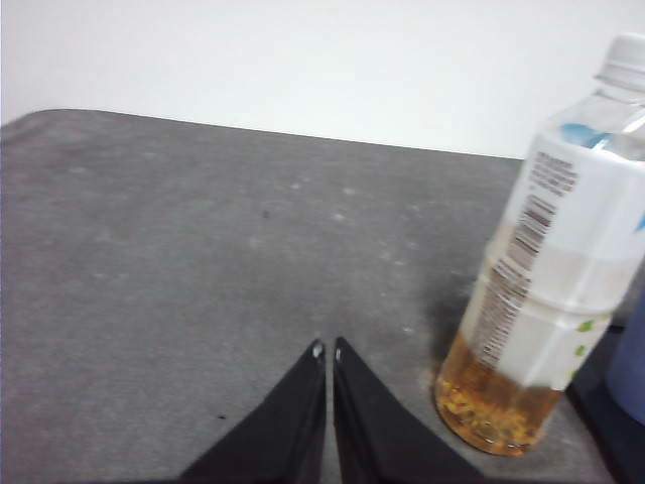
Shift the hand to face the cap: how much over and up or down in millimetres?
right 111 mm, then up 72 mm
